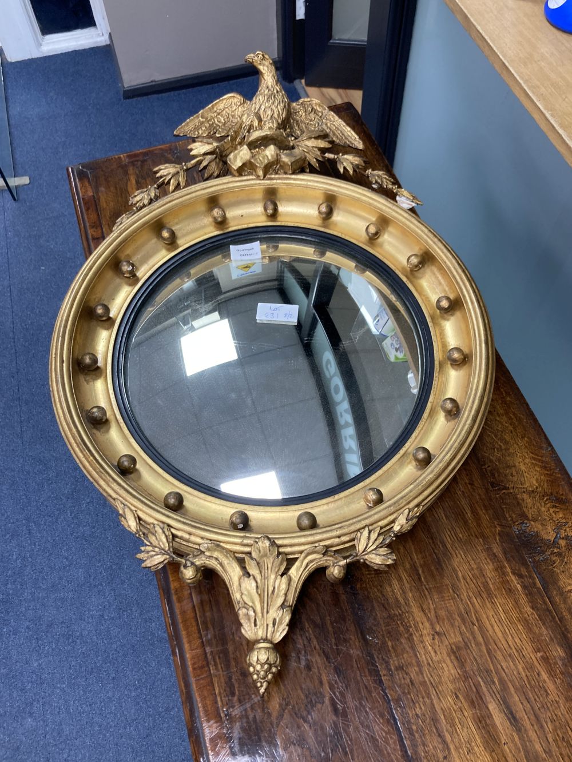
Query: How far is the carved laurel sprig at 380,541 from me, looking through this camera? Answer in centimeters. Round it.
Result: approximately 107 cm
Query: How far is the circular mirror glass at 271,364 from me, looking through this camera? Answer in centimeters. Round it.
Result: approximately 124 cm
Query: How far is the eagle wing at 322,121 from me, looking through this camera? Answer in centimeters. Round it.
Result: approximately 140 cm
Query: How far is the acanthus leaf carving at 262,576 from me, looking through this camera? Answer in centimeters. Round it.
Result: approximately 104 cm
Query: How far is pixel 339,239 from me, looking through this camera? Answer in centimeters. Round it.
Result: approximately 132 cm
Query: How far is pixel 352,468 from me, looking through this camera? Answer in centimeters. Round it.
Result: approximately 114 cm
